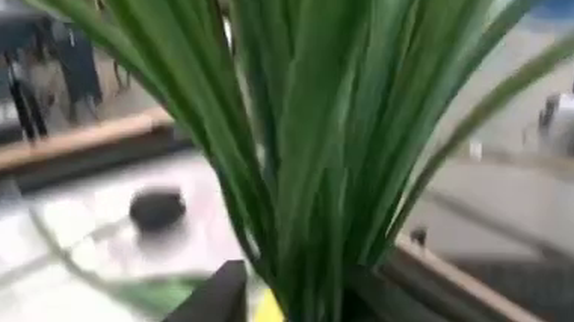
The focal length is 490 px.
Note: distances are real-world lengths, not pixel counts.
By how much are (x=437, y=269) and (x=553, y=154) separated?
2.573 metres

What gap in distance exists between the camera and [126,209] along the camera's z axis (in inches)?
17.49

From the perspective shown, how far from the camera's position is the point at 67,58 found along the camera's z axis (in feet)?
10.696

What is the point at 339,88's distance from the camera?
0.086 m

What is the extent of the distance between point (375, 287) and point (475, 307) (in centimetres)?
21.6

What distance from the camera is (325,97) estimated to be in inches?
3.40

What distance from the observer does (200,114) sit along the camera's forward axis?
9.1 cm

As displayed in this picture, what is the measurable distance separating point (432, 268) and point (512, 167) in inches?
94.10

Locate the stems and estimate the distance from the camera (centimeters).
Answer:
(304, 274), 10.3 centimeters

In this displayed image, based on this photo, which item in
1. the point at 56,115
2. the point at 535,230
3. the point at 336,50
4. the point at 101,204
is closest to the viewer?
the point at 336,50

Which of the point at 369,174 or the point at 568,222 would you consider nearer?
the point at 369,174

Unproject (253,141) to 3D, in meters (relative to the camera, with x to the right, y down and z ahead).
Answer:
(-0.007, -0.004, 0.094)

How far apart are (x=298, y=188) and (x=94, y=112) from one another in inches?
143.37

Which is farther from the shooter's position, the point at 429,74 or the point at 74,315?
the point at 74,315

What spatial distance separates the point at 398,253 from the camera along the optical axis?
1.074ft

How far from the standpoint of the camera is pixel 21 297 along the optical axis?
329mm

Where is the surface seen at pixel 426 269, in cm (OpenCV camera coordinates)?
(8.7, 6.9, 30.9)

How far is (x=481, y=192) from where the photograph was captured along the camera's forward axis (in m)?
2.265
